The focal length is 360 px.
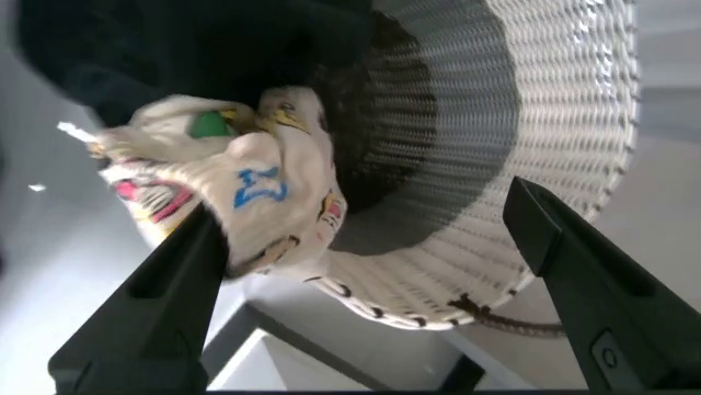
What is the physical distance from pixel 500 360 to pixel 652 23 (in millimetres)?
956

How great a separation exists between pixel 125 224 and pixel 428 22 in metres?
0.58

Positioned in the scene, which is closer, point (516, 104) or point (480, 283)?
point (480, 283)

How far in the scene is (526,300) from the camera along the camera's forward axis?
3.026 ft

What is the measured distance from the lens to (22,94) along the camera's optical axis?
489 mm

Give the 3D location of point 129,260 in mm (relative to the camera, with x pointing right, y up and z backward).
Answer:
(-382, -111, -617)

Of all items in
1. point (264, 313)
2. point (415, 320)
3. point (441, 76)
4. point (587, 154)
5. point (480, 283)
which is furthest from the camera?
point (264, 313)

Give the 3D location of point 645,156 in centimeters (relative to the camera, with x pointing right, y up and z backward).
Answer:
(82.6, 11.4, -95.9)

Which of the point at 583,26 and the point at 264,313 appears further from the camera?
the point at 264,313

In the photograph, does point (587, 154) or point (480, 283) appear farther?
point (587, 154)

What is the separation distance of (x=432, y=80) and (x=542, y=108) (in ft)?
0.58

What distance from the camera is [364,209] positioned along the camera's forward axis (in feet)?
1.96

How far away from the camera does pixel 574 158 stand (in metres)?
0.47

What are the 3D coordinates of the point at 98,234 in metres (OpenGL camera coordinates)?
(-0.414, -0.061, -0.582)

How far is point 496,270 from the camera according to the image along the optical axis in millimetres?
366

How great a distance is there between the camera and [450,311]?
1.018 feet

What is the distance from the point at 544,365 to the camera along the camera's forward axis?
0.85m

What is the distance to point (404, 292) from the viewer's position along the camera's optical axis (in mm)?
333

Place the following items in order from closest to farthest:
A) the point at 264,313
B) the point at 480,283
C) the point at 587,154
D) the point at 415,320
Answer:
the point at 415,320
the point at 480,283
the point at 587,154
the point at 264,313

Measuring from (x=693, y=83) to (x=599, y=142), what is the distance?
78.0 centimetres

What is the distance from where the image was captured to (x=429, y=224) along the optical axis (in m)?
0.50

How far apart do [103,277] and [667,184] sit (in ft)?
4.24

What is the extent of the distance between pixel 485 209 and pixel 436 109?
8.71 inches
